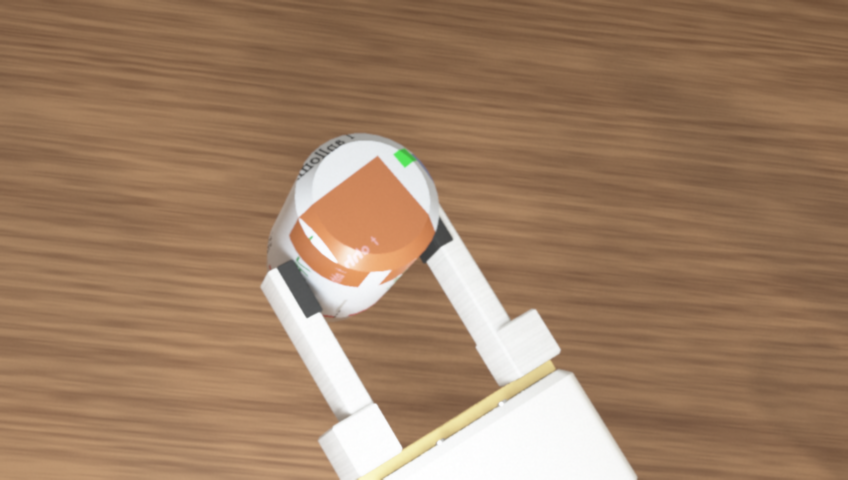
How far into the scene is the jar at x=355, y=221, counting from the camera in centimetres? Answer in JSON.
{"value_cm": 44.3}
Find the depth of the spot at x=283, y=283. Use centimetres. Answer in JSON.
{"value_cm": 46.5}
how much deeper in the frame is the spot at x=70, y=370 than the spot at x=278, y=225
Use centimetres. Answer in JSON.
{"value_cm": 18.2}
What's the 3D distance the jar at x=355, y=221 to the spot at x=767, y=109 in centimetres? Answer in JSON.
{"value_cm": 48.2}
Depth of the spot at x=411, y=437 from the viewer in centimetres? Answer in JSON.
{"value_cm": 67.9}
